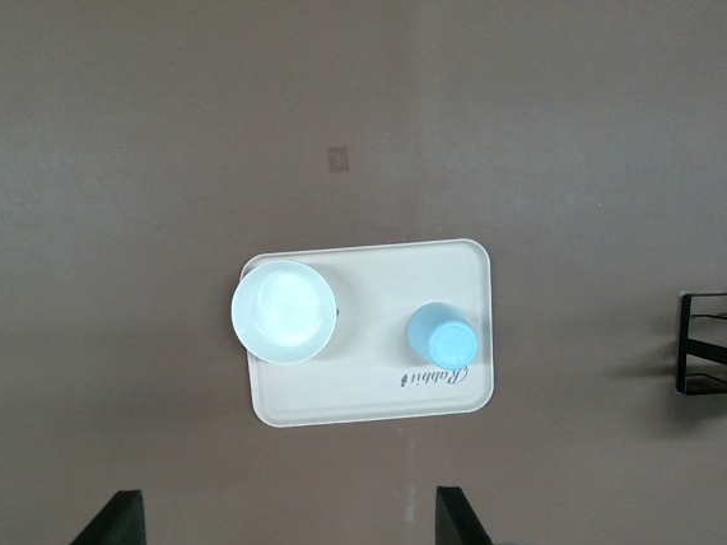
tool tip to the light blue cup at (442, 338) along axis ... 37 cm
the light blue cup at (442, 338) horizontal side vs hand ... Right
